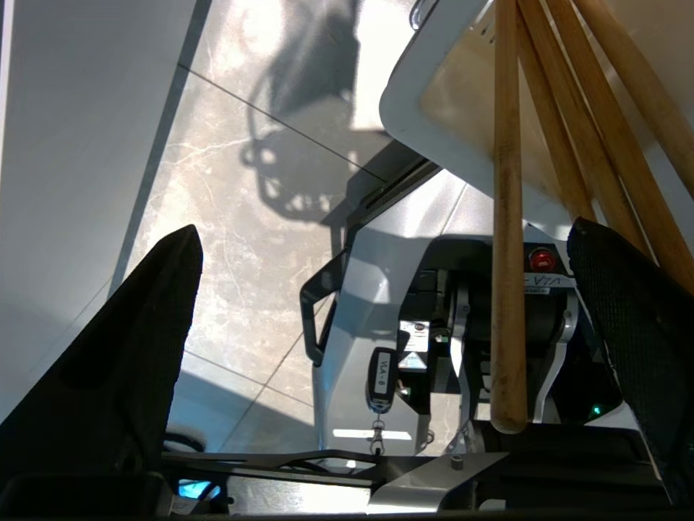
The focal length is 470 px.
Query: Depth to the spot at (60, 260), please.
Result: approximately 57.9 centimetres
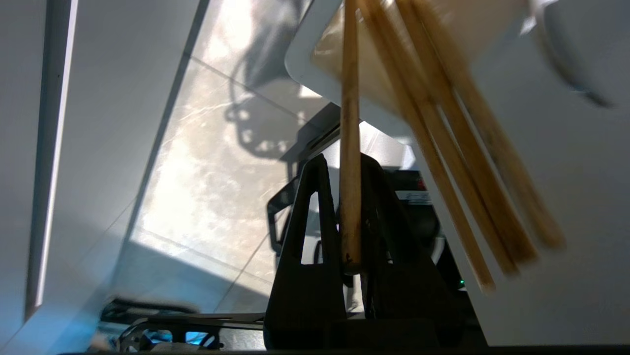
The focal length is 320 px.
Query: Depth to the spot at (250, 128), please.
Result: approximately 82.6 centimetres
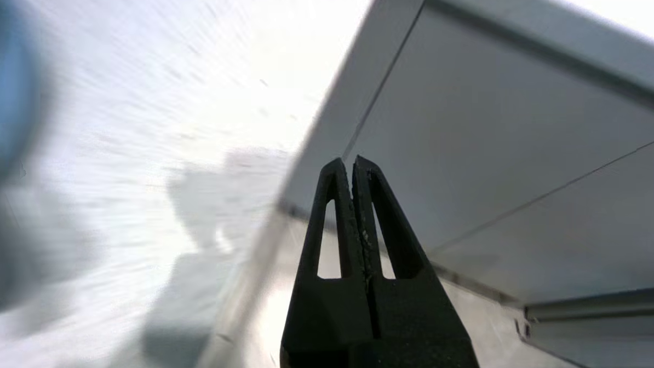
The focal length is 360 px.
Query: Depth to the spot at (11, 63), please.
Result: approximately 17.0 centimetres
